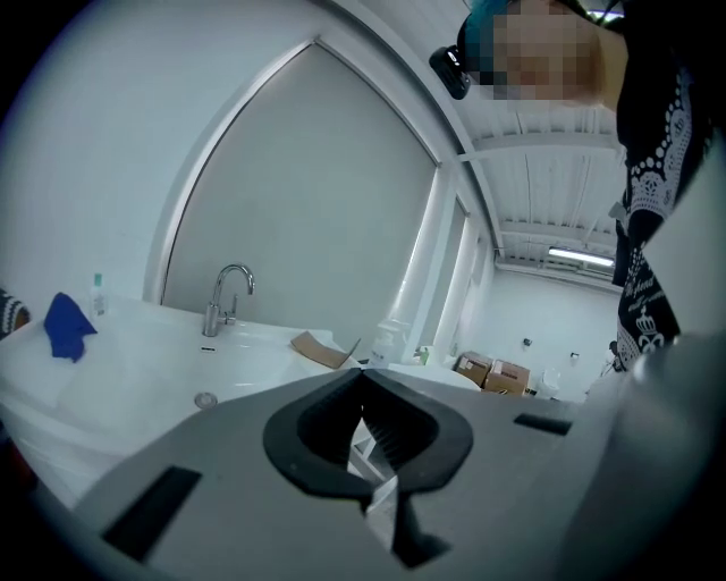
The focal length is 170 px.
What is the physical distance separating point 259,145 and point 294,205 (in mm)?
346

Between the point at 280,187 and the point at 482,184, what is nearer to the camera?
the point at 280,187

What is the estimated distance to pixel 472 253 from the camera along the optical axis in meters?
2.163

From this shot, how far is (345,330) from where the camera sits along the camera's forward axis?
3.848 ft

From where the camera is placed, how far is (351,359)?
65.2 cm

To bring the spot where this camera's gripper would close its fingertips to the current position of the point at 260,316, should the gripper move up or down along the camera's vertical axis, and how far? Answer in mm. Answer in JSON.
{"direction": "down", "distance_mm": 90}

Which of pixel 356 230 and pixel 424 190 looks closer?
pixel 356 230

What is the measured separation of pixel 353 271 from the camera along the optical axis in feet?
3.658

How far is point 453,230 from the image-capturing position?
203.2 cm

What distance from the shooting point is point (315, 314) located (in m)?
0.992

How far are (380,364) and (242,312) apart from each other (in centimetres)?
67.8

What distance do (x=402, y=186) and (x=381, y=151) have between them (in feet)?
1.072

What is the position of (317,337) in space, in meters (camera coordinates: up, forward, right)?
(-0.227, 0.739, -0.195)

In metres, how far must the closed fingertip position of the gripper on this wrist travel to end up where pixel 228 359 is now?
0.534

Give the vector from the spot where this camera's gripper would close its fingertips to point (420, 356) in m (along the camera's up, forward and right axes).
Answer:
(-0.744, 1.704, 0.674)

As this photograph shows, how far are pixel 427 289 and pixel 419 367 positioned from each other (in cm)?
72.3

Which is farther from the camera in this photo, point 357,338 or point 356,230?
point 357,338

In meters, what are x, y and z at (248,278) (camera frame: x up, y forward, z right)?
(0.025, 0.440, -0.320)

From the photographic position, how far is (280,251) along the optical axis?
78.5 centimetres

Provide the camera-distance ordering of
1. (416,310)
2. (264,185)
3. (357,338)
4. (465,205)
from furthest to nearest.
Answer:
1. (465,205)
2. (416,310)
3. (357,338)
4. (264,185)

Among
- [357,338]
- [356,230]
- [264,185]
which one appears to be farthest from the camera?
[357,338]

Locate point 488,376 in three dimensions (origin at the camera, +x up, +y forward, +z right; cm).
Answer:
(-133.9, 204.3, 191.9)

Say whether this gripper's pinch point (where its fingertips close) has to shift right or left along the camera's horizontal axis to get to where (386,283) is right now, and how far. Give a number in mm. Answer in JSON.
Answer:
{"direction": "right", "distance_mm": 198}

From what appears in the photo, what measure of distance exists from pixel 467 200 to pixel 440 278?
119.7 cm

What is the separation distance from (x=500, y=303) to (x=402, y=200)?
140.30 inches

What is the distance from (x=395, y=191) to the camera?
1.219 m

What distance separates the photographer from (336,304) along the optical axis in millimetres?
1077
